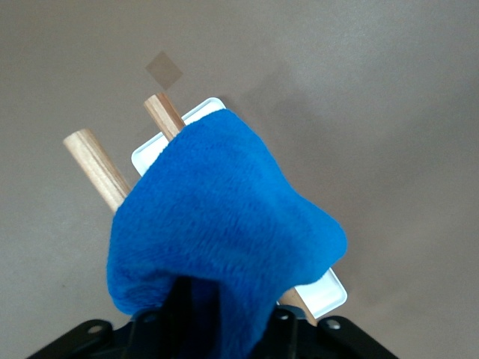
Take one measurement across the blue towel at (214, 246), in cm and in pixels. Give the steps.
Actual span ≈ 7.8 cm
Endpoints: (141, 178), (275, 303)
Span in the image = √((275 − 141)² + (303 − 178)²) = 183 px
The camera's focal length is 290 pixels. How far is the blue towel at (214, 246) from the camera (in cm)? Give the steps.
Distance from the camera = focal length × actual span / span in the image = 290 × 7.8 / 183 = 12.4 cm
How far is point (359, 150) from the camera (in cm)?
27.6
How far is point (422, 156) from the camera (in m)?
0.274
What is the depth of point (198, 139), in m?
0.137
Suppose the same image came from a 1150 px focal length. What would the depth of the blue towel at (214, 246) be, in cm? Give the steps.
Distance from the camera = focal length × actual span / span in the image = 1150 × 7.8 / 183 = 49.0 cm
